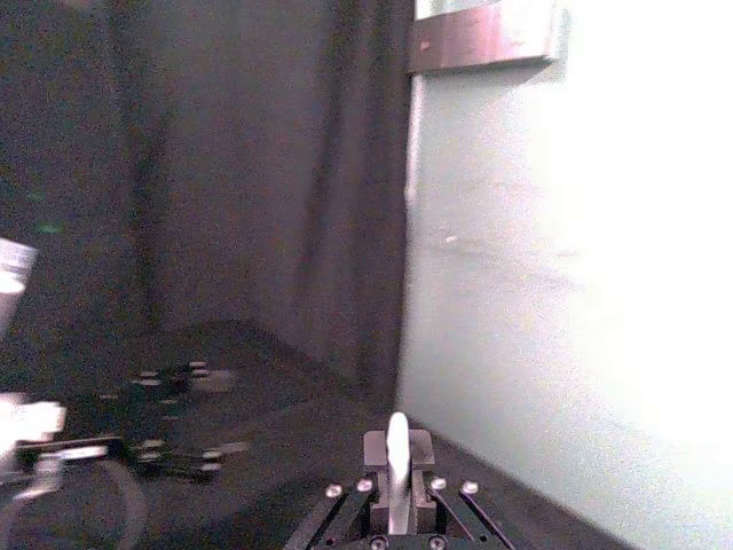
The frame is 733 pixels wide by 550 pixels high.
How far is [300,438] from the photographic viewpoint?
530 mm

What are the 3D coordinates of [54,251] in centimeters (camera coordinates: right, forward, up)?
(-47.6, 68.3, 3.7)

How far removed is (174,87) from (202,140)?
0.089m

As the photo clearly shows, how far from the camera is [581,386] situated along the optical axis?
2.371ft

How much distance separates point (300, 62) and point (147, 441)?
67.8 centimetres

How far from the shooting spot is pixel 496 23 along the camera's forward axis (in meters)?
0.696

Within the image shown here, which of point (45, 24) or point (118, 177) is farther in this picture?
point (118, 177)

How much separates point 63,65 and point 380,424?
0.654 metres

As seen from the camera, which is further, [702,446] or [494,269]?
[494,269]

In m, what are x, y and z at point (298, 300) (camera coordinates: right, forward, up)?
(-0.137, 0.923, -0.051)

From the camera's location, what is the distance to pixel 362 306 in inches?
37.41

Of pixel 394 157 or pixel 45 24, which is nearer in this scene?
pixel 45 24

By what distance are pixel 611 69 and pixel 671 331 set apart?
1.234ft

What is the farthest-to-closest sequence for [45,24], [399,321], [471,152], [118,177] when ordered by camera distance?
1. [399,321]
2. [471,152]
3. [118,177]
4. [45,24]

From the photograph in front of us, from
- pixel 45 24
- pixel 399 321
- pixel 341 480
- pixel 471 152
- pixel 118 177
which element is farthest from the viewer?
pixel 399 321

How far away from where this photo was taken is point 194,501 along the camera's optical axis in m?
0.427

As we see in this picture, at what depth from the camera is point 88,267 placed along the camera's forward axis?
2.352 feet

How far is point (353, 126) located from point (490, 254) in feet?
1.150

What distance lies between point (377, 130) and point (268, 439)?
59.1 cm

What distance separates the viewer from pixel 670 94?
1.910 feet

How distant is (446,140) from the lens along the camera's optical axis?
0.842m

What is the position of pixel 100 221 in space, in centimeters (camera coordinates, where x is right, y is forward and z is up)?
(-41.9, 70.7, 8.6)

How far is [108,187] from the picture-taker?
69.9 centimetres
